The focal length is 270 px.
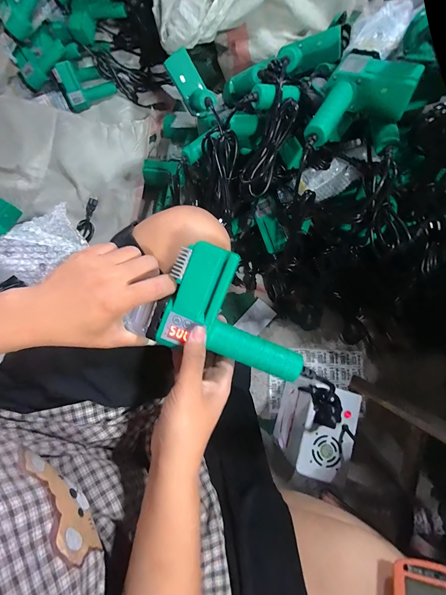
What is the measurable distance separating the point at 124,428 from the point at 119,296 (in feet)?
0.645

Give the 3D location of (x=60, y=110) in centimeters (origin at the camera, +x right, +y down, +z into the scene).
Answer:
(-49.5, -56.9, 81.4)

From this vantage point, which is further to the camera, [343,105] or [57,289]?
[343,105]

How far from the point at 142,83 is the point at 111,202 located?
437 mm

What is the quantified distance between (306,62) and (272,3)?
12.62 inches

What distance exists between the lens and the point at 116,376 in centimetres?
31.9

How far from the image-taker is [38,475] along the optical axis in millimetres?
218

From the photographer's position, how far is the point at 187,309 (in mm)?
258

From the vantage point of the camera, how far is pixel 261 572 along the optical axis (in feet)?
0.964

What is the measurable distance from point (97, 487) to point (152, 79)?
3.654 feet

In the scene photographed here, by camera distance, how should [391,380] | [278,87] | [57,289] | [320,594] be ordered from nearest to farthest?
[57,289], [320,594], [278,87], [391,380]

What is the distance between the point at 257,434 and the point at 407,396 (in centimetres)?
53.1

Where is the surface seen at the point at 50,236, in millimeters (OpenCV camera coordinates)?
(-179, -64, 278)

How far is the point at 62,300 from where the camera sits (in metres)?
0.236

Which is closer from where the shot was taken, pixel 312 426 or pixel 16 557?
pixel 16 557

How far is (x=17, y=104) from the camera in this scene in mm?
830

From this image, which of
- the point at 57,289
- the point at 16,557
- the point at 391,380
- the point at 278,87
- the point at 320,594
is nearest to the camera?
the point at 16,557

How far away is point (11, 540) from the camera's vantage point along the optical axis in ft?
0.551

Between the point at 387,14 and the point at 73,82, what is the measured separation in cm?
86.3

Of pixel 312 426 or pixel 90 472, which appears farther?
pixel 312 426

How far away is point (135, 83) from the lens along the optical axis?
867mm

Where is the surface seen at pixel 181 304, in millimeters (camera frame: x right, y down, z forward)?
(-41, 7, 259)

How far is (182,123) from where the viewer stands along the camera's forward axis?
0.731 meters
